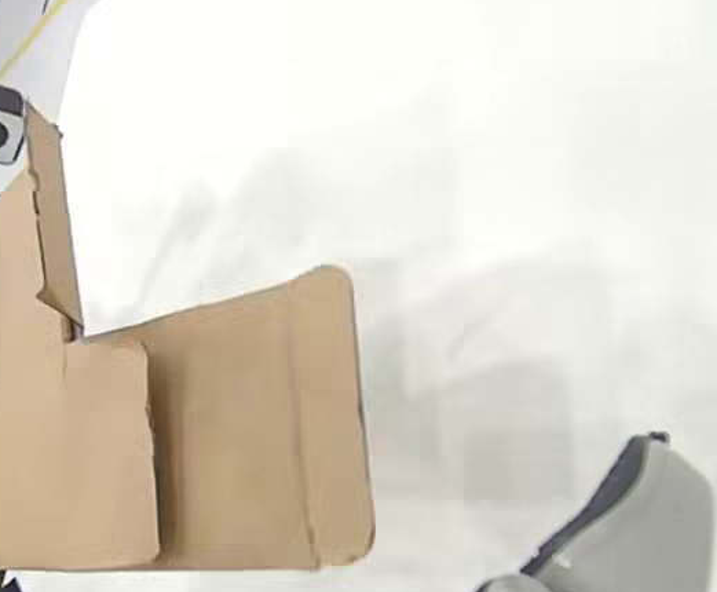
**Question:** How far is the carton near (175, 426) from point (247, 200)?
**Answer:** 210 mm

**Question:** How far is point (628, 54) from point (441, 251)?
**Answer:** 83 mm

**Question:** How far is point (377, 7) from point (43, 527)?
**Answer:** 278 mm

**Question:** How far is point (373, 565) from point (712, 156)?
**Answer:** 167 mm

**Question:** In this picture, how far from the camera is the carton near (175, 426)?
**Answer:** 197 mm

